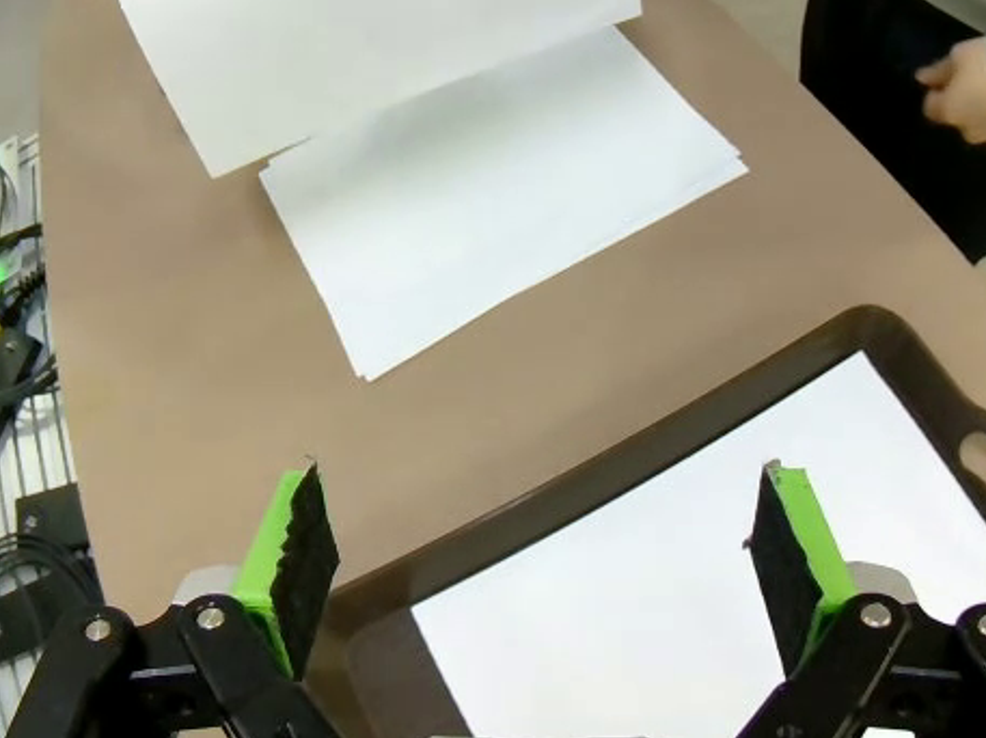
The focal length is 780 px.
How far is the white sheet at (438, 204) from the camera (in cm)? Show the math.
Physical size: about 29.6 cm
Endpoints: (311, 276), (664, 80)
Apparent size = sqrt((664 - 311)^2 + (276 - 80)^2) = 404 px
Distance = focal length * physical size / apparent size = 780 * 29.6 / 404 = 57.1 cm
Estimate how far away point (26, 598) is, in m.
0.530
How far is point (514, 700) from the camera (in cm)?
35.8
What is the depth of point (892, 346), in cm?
41.9
